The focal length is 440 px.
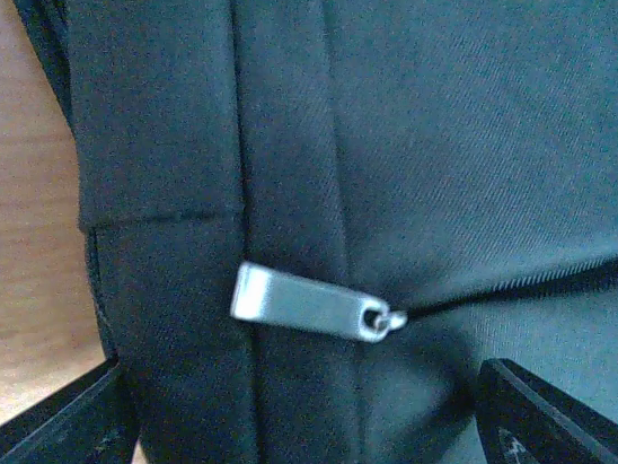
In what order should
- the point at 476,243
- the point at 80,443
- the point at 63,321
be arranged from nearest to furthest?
the point at 80,443 → the point at 476,243 → the point at 63,321

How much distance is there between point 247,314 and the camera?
8.0 cm

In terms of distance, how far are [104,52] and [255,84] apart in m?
0.029

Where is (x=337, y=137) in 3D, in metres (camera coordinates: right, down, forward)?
(0.006, -0.019, 0.090)

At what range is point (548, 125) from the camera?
0.337 ft

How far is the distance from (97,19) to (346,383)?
0.086 meters

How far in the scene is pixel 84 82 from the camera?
0.085m

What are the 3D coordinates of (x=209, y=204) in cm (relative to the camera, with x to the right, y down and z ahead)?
(-1.9, -0.5, 8.2)

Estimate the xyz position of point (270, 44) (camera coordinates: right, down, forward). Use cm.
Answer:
(-0.8, -3.7, 8.7)

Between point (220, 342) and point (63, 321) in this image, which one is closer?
point (220, 342)

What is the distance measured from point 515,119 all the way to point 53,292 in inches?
5.17

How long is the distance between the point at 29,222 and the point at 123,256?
0.061 m

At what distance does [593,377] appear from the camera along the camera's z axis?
111 millimetres

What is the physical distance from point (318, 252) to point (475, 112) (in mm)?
48

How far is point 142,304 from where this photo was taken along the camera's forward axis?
0.082 meters

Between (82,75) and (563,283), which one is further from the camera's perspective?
(563,283)

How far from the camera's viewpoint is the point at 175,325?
82 millimetres

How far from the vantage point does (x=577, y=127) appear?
0.105 m

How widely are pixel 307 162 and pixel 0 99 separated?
0.095 meters

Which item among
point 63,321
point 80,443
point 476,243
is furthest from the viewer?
point 63,321

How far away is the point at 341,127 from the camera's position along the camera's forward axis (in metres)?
0.090

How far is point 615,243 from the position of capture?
0.332 ft

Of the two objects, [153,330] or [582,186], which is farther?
[582,186]
